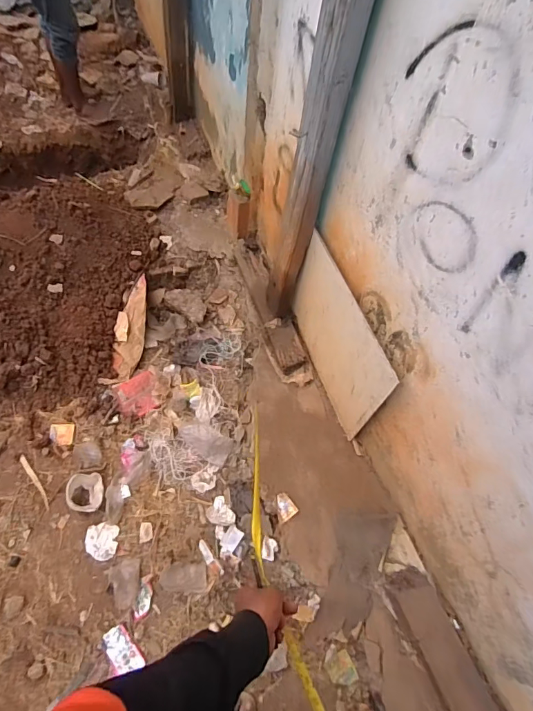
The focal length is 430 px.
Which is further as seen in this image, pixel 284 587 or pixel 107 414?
pixel 107 414

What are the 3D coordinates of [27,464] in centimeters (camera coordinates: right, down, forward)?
(-85.7, 39.1, 154.9)

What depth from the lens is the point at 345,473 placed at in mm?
1584

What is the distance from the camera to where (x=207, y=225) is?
211.8cm

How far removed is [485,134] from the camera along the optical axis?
29.10 inches

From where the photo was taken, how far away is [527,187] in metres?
0.691

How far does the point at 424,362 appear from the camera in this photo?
1.072 meters

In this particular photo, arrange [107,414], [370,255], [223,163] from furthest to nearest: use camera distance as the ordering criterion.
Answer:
[223,163] → [107,414] → [370,255]

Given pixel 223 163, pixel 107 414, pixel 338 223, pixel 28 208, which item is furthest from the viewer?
pixel 223 163

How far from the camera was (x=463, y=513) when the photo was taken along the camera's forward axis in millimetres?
1103

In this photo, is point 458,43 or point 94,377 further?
point 94,377

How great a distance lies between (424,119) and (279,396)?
1057 millimetres

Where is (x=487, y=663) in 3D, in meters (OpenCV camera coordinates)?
(0.619, 0.865, 1.210)

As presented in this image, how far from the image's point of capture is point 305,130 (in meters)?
1.141

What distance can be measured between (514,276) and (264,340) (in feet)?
3.582

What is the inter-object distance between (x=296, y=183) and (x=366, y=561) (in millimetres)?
1188

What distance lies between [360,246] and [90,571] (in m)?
1.303

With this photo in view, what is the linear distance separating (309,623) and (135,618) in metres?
0.532

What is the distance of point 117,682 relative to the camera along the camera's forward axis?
1.342ft

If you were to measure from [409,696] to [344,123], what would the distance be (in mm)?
1565

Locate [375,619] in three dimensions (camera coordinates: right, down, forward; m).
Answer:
(0.330, 0.796, 1.299)

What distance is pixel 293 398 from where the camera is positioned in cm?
166.0

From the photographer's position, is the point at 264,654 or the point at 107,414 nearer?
the point at 264,654
